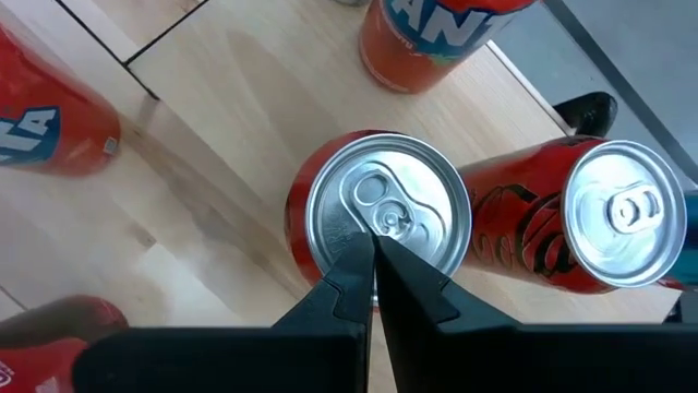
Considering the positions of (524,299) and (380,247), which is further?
(524,299)

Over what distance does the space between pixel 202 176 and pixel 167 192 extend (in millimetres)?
27

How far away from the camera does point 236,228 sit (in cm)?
26.3

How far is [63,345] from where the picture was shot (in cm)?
17.0

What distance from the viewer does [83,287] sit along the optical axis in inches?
9.47

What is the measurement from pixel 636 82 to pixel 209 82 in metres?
1.755

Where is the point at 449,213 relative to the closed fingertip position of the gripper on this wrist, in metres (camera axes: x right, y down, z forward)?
(0.026, -0.012, 0.017)

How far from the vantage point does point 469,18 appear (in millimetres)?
148

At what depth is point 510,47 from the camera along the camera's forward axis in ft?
4.257

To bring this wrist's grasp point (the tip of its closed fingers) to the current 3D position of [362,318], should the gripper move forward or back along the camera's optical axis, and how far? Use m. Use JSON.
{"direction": "back", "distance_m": 0.048}

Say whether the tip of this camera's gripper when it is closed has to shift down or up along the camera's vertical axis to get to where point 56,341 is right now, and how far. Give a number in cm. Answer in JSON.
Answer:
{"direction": "down", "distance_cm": 5.3}

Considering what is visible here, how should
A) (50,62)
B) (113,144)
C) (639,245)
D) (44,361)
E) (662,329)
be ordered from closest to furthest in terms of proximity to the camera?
(662,329), (639,245), (44,361), (50,62), (113,144)

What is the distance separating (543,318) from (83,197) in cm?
34.2

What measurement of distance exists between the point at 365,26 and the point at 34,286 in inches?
10.85

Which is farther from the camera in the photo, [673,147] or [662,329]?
[673,147]

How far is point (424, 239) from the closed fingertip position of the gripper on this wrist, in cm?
2.2

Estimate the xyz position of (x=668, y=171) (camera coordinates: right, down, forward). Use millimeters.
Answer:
(124, -8, 136)

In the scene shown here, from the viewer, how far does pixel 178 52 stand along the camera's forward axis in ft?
0.718

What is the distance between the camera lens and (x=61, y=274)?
0.239m

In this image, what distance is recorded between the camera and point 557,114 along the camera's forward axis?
0.984 ft

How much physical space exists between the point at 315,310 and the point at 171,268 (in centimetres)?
22.7

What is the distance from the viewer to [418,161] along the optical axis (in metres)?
0.126

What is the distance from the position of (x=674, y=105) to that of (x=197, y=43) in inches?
74.47

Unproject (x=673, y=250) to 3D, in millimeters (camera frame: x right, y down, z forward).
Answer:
(124, 21, 133)

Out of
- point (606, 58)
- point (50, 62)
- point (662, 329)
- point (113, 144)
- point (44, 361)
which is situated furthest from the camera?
point (606, 58)

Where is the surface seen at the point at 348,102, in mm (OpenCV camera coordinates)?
(1, -61, 238)

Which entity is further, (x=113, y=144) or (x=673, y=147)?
(x=673, y=147)
